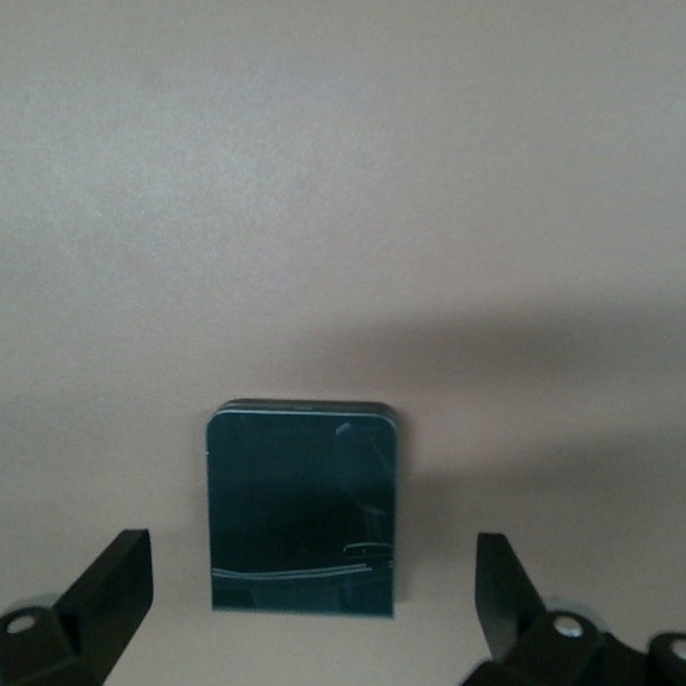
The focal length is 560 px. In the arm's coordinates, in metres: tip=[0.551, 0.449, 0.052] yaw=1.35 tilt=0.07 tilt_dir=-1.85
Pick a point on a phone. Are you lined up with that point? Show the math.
Phone: at (302, 472)
Spot straight below the gripper: (332, 491)
Gap right in the picture ≈ -0.011 m
Gap up in the picture ≈ 0.008 m
Picture right, in the arm's axes = (cos(yaw), sin(yaw)) = (cos(1.35), sin(1.35)) = (0.219, 0.976)
Picture up, in the arm's axes = (-sin(yaw), cos(yaw)) = (-0.976, 0.219)
Move = gap right * picture right + gap up * picture up = -0.011 * (0.219, 0.976) + 0.008 * (-0.976, 0.219) = (-0.010, -0.009) m
Goal = tip + move = (0.551, 0.449) + (-0.010, -0.009) = (0.541, 0.440) m
Length of the move = sqrt((-0.010)^2 + (-0.009)^2) = 0.013 m
Lined up (within 0.02 m)? 0.013 < 0.02, so yes
